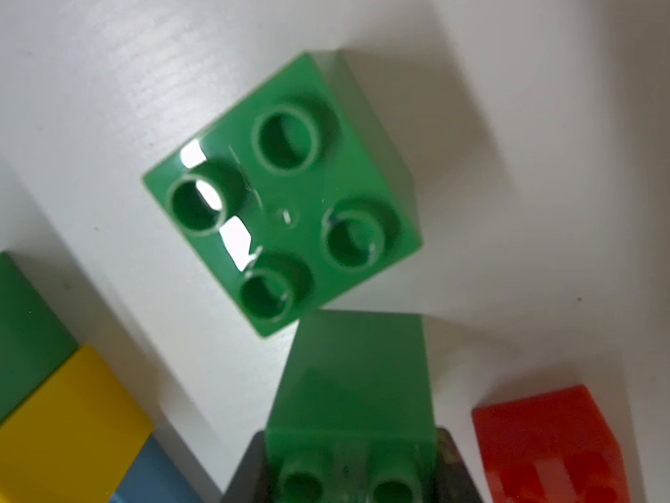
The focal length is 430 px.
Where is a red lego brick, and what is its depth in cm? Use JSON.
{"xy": [553, 464], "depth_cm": 10.2}
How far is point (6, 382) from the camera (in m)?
0.101
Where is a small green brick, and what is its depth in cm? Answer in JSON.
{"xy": [353, 427], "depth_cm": 7.8}
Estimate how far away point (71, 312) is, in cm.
11.7
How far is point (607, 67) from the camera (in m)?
0.090
